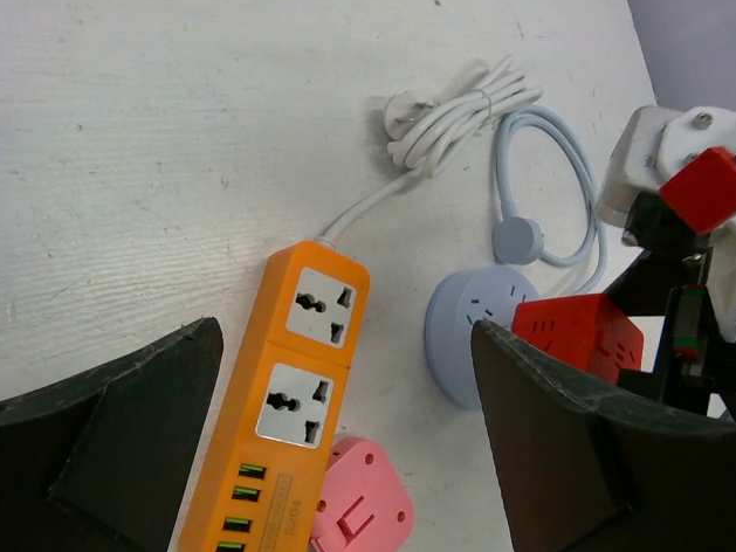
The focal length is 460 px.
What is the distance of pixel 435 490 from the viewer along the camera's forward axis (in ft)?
0.96

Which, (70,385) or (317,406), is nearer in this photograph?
(70,385)

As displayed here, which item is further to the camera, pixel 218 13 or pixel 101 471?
pixel 218 13

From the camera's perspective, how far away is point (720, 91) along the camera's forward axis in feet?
1.93

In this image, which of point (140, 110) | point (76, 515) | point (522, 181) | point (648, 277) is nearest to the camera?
point (76, 515)

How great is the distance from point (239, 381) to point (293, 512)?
0.07 m

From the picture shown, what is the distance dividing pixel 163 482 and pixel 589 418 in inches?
3.73

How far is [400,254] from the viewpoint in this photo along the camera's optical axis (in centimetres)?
30.8

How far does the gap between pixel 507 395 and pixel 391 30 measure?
0.31m

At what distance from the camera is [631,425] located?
65 millimetres

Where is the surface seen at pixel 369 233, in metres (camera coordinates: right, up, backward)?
(0.001, 0.027, -0.295)

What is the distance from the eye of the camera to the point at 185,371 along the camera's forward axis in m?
0.12

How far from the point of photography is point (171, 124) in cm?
23.4

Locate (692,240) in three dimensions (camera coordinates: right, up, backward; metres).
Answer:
(0.108, 0.012, -0.153)

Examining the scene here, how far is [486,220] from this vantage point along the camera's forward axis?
364 mm

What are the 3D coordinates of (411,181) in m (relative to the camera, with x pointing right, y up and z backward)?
(0.030, 0.066, -0.324)

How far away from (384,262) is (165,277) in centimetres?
13.4

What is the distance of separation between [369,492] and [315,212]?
16.1cm

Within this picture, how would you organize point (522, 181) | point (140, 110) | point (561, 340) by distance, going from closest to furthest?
point (140, 110) < point (561, 340) < point (522, 181)

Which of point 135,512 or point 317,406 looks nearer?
point 135,512

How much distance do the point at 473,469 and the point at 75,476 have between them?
0.28 meters

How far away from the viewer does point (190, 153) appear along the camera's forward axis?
0.777 ft

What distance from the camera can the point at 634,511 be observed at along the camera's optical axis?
0.206 ft
